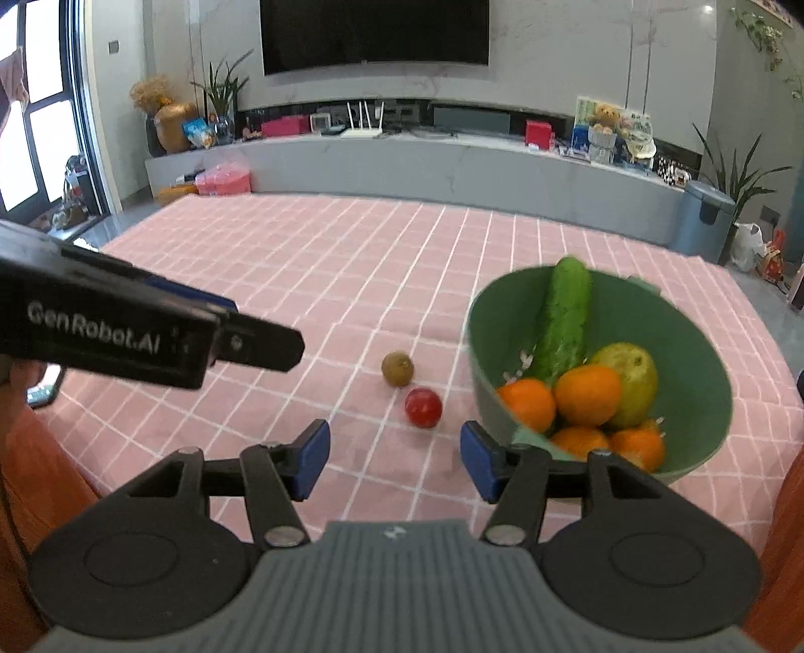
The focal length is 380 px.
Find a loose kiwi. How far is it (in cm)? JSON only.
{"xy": [398, 369], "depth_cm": 28.6}
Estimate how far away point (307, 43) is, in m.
1.463
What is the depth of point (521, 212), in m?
1.631
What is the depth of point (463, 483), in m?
0.230
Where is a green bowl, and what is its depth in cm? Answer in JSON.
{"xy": [714, 402], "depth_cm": 18.4}
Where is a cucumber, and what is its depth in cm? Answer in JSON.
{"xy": [562, 321], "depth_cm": 24.7}
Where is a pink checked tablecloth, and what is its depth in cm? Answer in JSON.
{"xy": [312, 260], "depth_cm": 45.9}
